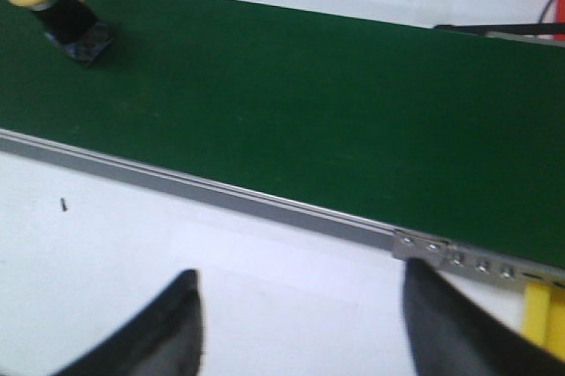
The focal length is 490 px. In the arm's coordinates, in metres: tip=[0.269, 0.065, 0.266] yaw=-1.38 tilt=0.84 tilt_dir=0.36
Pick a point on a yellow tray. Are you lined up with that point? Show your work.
Yellow tray: pixel (562, 323)
Spot straight below the gripper: (377, 371)
Gap right in the picture ~ 0.124 m
Gap up in the picture ~ 0.025 m
Picture right, in the arm's axes = (cos(yaw), sin(yaw)) = (cos(-1.38), sin(-1.38)) = (0.190, -0.982)
Picture up, in the arm's axes = (-sin(yaw), cos(yaw)) = (0.982, 0.190)
Move = gap right * picture right + gap up * picture up = 0.124 * (0.190, -0.982) + 0.025 * (0.982, 0.190) = (0.048, -0.117) m
Goal = tip + move = (0.269, 0.065) + (0.048, -0.117) = (0.317, -0.052) m
Distance to move = sqrt(0.048**2 + (-0.117)**2) = 0.126 m
Lined up (within 0.02 m)? 0.126 >= 0.02, so no
